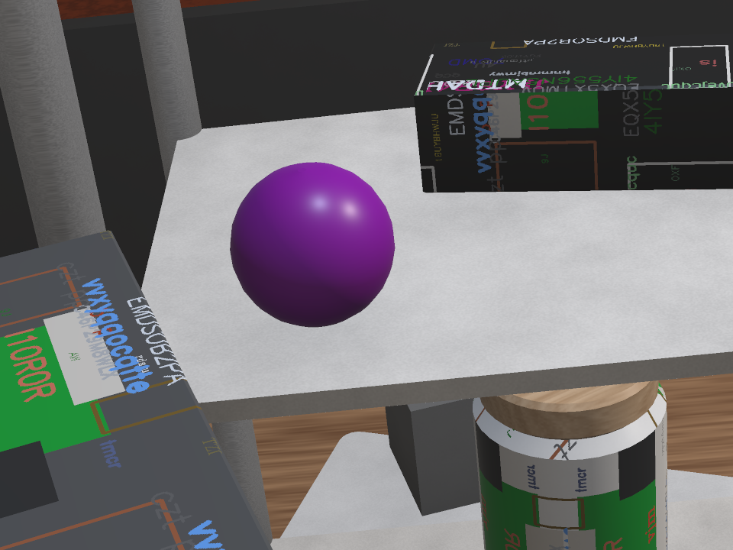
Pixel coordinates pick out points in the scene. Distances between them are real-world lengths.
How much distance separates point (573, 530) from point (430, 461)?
144 mm

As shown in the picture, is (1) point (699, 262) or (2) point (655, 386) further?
(2) point (655, 386)

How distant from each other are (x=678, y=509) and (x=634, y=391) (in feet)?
0.535

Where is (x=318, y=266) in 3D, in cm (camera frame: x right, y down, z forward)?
(-1.3, -0.2, 39.7)

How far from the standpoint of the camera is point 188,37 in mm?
883

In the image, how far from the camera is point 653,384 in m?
0.514

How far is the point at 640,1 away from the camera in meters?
0.869

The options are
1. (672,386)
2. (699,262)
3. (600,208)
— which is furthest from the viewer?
(672,386)

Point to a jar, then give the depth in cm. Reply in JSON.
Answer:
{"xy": [573, 468], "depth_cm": 50.6}

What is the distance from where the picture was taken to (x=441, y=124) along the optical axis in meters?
0.480

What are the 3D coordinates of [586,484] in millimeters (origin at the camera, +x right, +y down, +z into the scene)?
(76, 72, 510)

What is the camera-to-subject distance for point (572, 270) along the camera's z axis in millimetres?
438

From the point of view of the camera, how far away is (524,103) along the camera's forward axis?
1.544 ft

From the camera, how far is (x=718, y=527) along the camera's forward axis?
0.634 m

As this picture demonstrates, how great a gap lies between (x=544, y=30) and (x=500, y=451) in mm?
420

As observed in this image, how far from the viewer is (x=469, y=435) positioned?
654 millimetres

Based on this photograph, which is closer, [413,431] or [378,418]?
[413,431]

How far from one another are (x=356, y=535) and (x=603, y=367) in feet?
0.936
